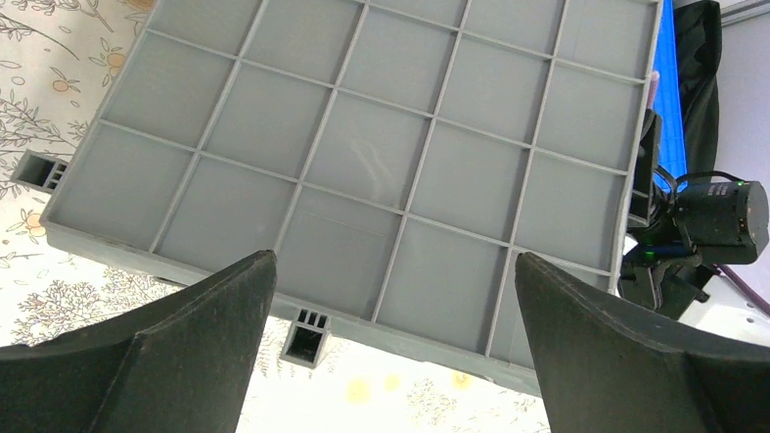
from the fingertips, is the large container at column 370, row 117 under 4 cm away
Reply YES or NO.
NO.

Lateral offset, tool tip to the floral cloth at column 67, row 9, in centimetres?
Left: 24.4 cm.

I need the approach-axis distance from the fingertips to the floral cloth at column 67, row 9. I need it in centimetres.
22.2 cm.

